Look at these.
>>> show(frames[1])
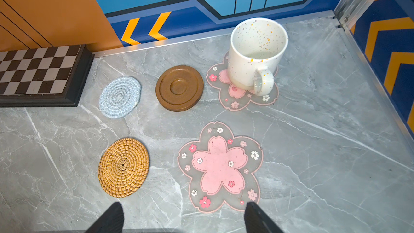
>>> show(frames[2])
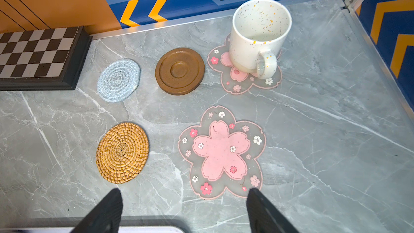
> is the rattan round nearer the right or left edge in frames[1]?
left
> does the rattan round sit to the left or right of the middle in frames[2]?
left
